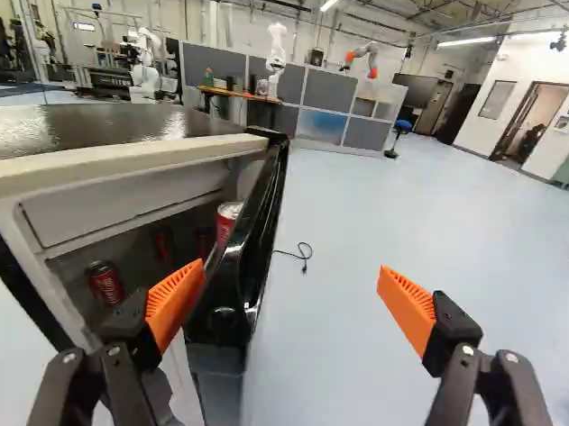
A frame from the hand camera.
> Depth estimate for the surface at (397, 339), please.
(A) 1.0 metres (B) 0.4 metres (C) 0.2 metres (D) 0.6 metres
(A) 1.0 metres
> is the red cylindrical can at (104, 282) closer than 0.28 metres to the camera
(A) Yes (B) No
(B) No
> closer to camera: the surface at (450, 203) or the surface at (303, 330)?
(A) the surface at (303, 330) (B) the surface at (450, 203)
(A) the surface at (303, 330)
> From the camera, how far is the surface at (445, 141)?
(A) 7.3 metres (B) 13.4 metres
(A) 7.3 metres
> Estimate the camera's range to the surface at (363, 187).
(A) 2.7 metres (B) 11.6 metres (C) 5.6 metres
(A) 2.7 metres
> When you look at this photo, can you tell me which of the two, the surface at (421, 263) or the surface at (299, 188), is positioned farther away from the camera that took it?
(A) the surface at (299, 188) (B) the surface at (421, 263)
(A) the surface at (299, 188)
